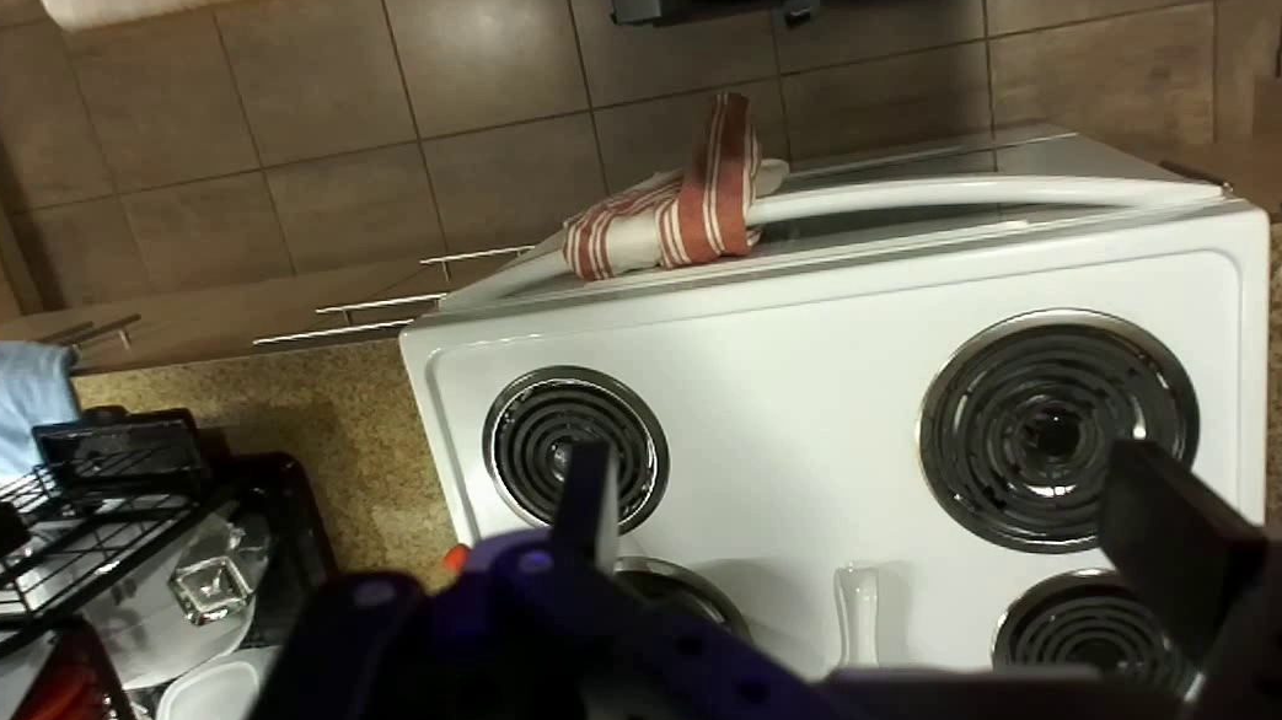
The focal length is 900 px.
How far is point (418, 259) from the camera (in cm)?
174.3
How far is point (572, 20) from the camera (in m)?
1.564
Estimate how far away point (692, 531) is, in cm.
87.9
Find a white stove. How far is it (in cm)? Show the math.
Position in the image: (858, 391)
Opposite edges: (435, 460), (1264, 427)
Span in the image = √((1264 - 435)² + (460 - 427)²) = 830 px
Actual span ≈ 73.9 cm
Distance = focal length × actual span / span in the image = 900 × 73.9 / 830 = 80.1 cm
